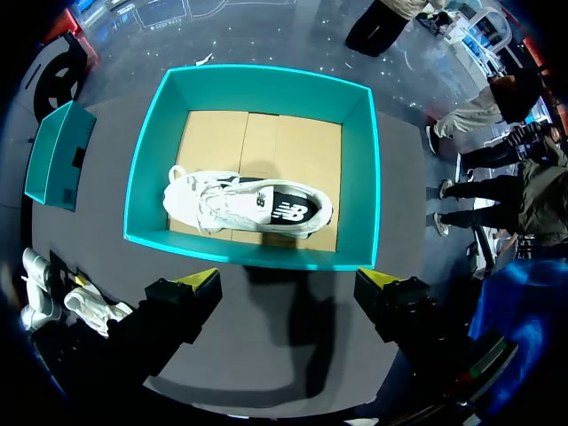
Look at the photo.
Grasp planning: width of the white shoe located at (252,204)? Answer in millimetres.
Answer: Width-wise, the white shoe located at (252,204) comes in at 73 mm.
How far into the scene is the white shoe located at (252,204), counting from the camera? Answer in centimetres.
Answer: In camera coordinates, the white shoe located at (252,204) has a depth of 25.9 cm.
